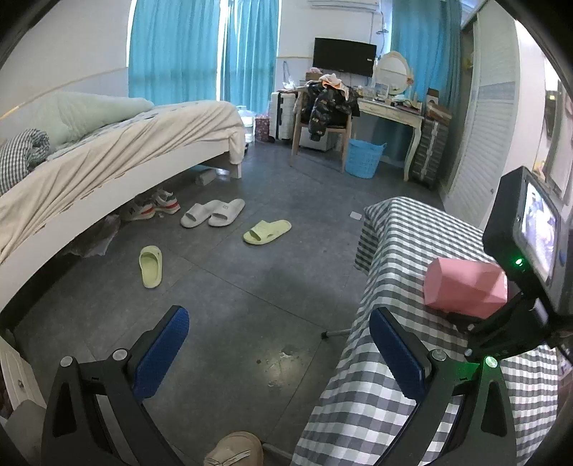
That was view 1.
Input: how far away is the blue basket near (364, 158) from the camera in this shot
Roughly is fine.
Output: Somewhere near 1647 millimetres.
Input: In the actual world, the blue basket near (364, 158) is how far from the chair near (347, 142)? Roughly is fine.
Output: It's about 198 millimetres.
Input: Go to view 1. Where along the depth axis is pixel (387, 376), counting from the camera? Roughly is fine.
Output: The depth is 139 millimetres.
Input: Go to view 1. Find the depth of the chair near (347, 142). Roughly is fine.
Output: It's 1639 millimetres away.
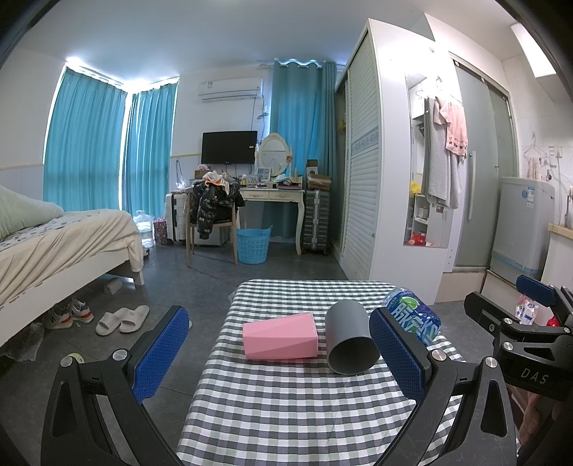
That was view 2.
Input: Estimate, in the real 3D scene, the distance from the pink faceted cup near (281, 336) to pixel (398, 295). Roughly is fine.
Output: 218 millimetres
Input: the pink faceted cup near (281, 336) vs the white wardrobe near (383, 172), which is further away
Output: The white wardrobe sits farther back.
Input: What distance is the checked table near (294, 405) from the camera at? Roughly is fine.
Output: The depth is 204 millimetres.
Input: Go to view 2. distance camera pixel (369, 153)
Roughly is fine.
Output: Looks like 1338 millimetres.
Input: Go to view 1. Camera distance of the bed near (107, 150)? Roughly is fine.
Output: It's 650 millimetres away.
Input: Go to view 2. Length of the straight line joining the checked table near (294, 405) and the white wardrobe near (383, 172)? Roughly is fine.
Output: Roughly 1239 millimetres in a straight line.
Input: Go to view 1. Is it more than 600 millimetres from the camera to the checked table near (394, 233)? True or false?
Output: false
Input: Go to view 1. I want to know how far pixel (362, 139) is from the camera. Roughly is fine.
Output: Close to 2254 millimetres.
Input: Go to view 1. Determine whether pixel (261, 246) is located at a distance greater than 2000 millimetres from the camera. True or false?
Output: false
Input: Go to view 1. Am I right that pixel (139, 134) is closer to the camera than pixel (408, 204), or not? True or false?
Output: false
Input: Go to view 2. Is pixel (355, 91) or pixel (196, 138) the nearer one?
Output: Pixel (355, 91) is closer to the camera.
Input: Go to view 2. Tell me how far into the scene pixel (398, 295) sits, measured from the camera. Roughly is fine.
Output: 336 millimetres.
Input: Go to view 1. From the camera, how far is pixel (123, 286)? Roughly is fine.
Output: The depth is 768 millimetres.
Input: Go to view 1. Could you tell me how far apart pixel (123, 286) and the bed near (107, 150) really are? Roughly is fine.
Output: Estimated: 585 millimetres.
